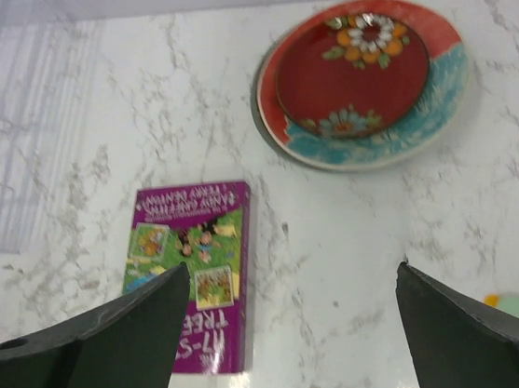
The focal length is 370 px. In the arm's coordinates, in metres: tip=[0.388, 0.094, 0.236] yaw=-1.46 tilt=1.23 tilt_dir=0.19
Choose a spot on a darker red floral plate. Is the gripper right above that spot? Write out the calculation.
Darker red floral plate: pixel (350, 76)
Going straight down, the gripper lands at: (339, 322)
Offset right in the image ~ 0.029 m
Offset up in the image ~ 0.249 m
Image right, in the arm's axes = (cos(yaw), sin(yaw)) = (cos(-1.46), sin(-1.46)) = (0.111, -0.994)
Image up, in the arm's axes = (-sin(yaw), cos(yaw)) = (0.994, 0.111)
Move = offset right * image right + offset up * image up = 0.029 * (0.111, -0.994) + 0.249 * (0.994, 0.111) = (0.251, -0.001) m
Goal = tip + move = (0.388, 0.094) + (0.251, -0.001) = (0.639, 0.093) m
Distance to move = sqrt(0.251**2 + (-0.001)**2) = 0.251 m
Lined up (within 0.02 m)? 0.251 >= 0.02, so no
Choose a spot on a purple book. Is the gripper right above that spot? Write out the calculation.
Purple book: pixel (193, 223)
Going straight down, the gripper lands at: (339, 322)
Offset right in the image ~ -0.149 m
Offset up in the image ~ 0.103 m
Image right, in the arm's axes = (cos(yaw), sin(yaw)) = (cos(-1.46), sin(-1.46)) = (0.111, -0.994)
Image up, in the arm's axes = (-sin(yaw), cos(yaw)) = (0.994, 0.111)
Move = offset right * image right + offset up * image up = -0.149 * (0.111, -0.994) + 0.103 * (0.994, 0.111) = (0.086, 0.160) m
Goal = tip + move = (0.388, 0.094) + (0.086, 0.160) = (0.474, 0.254) m
Distance to move = sqrt(0.086**2 + 0.160**2) = 0.182 m
Lined up (within 0.02 m)? 0.182 >= 0.02, so no
